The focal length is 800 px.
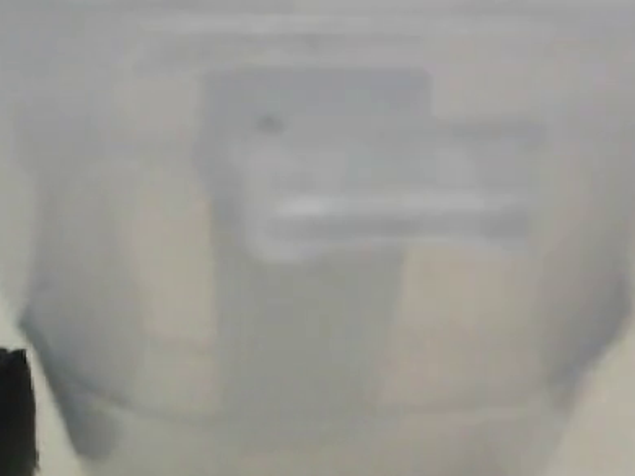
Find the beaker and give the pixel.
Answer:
[337,287]

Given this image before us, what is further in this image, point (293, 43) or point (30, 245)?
point (293, 43)

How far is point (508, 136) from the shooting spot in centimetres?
32.0

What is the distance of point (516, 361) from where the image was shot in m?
0.236

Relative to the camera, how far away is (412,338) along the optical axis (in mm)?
243

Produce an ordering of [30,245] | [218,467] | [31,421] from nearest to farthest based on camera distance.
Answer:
[31,421], [218,467], [30,245]

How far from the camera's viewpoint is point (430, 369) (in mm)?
234

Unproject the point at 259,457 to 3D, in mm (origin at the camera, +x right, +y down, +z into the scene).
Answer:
(-15, 58, 213)

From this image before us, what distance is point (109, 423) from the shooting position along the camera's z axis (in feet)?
0.725

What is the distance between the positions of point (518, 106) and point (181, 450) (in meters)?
0.204

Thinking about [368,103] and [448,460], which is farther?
[368,103]

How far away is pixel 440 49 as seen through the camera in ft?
1.210

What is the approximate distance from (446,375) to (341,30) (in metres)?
0.179

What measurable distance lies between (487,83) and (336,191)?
101 millimetres

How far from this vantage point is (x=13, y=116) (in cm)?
32.4

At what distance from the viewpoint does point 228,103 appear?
32.6 centimetres

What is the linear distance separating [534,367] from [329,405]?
62 millimetres

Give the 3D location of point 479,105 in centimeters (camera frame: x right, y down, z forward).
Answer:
(6.9, -5.6, 33.6)
